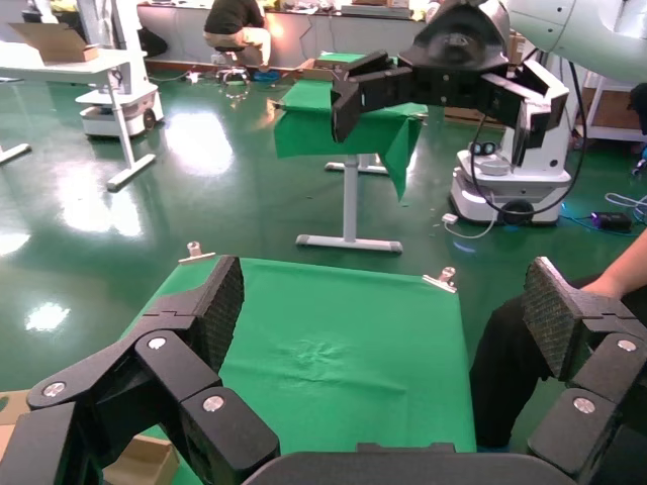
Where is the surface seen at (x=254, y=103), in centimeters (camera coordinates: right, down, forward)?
(-74.1, -150.9, 485.7)

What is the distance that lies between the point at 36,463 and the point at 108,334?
2.122 metres

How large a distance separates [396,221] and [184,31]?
4675 millimetres

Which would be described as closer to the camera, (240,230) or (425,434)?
(425,434)

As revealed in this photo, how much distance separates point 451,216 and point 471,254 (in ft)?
1.253

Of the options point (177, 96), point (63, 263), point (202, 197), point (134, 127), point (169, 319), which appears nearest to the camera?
point (169, 319)

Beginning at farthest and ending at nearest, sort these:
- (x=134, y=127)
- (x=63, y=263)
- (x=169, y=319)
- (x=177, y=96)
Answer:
1. (x=177, y=96)
2. (x=134, y=127)
3. (x=63, y=263)
4. (x=169, y=319)

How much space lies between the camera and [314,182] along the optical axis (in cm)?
323.8

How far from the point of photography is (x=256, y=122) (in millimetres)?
4346

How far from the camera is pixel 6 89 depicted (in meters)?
5.116

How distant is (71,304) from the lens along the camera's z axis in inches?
84.09

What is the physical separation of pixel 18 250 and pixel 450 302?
2528 mm

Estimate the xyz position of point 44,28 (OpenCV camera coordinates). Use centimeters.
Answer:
(-162.9, -125.7, 271.0)

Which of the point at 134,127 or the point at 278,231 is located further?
the point at 134,127

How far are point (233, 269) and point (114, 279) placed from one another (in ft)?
7.836

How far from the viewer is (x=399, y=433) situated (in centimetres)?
61.2

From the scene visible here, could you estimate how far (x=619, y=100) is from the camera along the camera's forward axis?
11.414ft

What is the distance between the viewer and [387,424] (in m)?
0.626

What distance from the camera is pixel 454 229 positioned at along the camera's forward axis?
2.540 meters

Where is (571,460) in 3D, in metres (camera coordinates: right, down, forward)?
(0.041, 0.036, 0.069)

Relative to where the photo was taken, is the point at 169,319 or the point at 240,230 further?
the point at 240,230

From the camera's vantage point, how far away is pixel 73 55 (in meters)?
2.831

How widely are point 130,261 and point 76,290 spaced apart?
0.302 m
